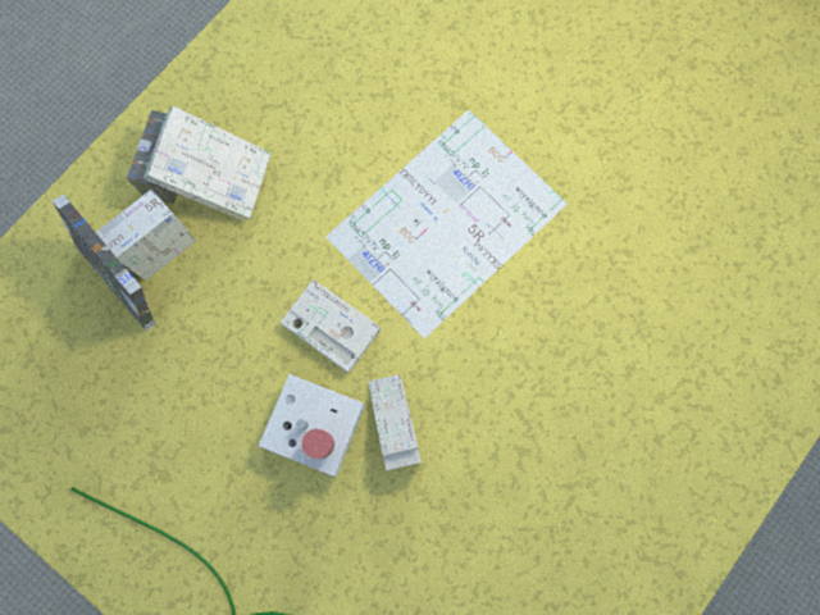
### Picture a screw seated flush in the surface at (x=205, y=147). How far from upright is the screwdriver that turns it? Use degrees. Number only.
33

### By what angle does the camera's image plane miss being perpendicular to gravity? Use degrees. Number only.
12

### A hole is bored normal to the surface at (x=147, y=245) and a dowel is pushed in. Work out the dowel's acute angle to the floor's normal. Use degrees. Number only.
90

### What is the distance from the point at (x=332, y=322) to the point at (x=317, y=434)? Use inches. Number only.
7

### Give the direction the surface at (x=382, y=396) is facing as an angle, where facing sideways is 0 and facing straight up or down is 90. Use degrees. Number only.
57

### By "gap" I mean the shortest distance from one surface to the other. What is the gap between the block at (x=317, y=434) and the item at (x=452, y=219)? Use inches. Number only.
5

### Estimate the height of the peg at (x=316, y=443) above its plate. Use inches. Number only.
2

